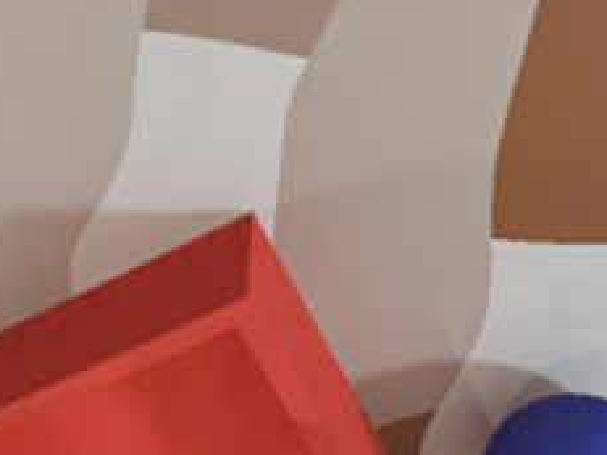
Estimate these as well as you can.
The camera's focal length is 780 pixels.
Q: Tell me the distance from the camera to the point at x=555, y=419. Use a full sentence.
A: In camera coordinates, the point at x=555, y=419 has a depth of 18cm.
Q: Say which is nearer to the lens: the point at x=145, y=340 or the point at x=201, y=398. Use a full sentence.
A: Checking the point at x=145, y=340 against the point at x=201, y=398, the one with less depth is the point at x=145, y=340.
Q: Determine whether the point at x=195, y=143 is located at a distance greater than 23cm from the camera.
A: Nope.
